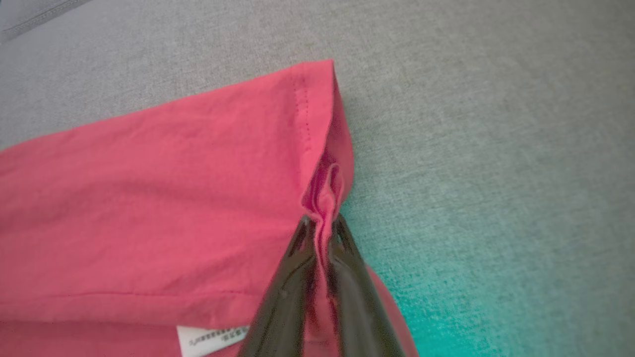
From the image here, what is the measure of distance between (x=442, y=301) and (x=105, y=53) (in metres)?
0.25

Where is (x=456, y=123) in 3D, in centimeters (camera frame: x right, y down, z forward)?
(6.2, -3.4, 10.8)

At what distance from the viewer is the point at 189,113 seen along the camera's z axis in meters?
0.12

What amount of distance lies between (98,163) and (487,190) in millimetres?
179

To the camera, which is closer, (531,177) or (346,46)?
(531,177)

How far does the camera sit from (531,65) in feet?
0.37

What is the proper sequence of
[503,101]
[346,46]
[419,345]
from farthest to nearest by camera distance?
[346,46] > [503,101] > [419,345]

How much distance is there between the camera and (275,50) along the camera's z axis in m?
0.14

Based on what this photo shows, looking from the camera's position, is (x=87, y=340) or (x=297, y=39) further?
(x=297, y=39)

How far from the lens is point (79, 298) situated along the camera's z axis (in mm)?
96

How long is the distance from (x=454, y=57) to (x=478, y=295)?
110mm

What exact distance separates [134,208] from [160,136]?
0.04m

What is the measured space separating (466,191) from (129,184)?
0.15 metres

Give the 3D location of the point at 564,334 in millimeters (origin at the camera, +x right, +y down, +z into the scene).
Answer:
(89, 49, 83)

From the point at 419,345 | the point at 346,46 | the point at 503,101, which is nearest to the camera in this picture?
the point at 419,345

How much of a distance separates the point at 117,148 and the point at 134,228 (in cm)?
4.4

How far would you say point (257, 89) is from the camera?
0.370ft

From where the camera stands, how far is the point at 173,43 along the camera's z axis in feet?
0.50

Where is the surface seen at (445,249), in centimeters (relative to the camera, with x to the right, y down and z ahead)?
(5.0, 2.0, 9.5)

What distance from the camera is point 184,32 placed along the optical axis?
15.4cm

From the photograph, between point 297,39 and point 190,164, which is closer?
point 190,164

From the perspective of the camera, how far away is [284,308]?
0.06m

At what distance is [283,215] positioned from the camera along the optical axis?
0.330ft
